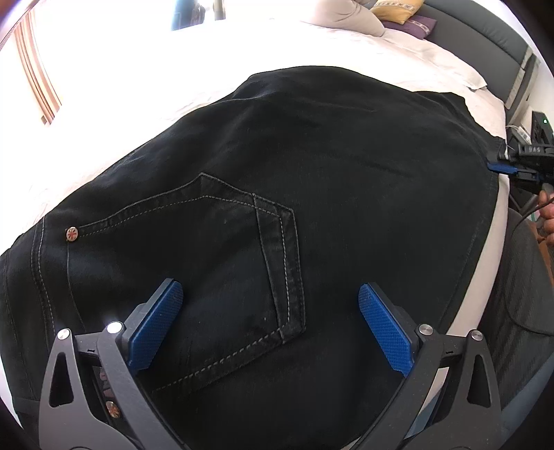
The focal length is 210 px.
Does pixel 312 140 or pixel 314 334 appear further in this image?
pixel 312 140

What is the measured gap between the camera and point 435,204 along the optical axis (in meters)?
0.131

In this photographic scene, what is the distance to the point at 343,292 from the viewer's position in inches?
4.54

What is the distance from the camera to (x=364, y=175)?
0.462 ft

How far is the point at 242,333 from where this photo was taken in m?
0.105

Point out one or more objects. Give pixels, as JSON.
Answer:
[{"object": "dark headboard", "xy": [485, 37]}, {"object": "white bed", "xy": [145, 82]}]

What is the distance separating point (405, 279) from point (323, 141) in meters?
0.114

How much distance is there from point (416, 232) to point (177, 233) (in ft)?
0.516

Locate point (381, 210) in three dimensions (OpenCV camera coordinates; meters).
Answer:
(0.070, -0.011, 0.130)

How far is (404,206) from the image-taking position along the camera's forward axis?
130 mm

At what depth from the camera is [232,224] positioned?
0.129 metres

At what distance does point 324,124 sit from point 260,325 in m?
0.151

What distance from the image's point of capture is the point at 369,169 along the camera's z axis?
0.143 metres

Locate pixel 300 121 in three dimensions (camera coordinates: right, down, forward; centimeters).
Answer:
(2.0, -8.3, 15.5)

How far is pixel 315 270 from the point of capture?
11.9cm

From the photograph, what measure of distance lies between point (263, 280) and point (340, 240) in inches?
2.00
